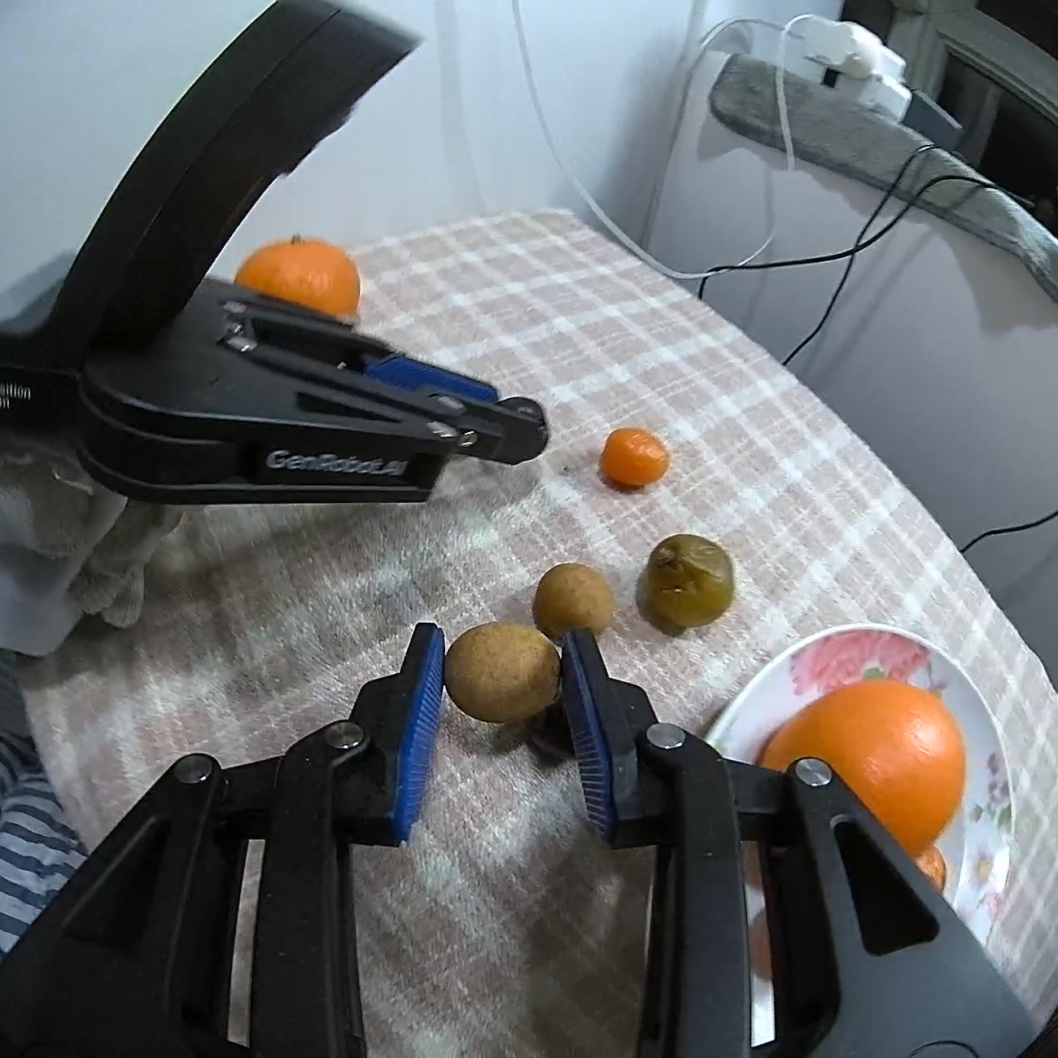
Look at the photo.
Question: Could you tell me whether the small orange would fit into a gap 0.015 metres wide?
Answer: Nope

Question: farther from camera: the brown fruit @ [501, 672] or the greenish fruit @ [687, 583]?
Answer: greenish fruit

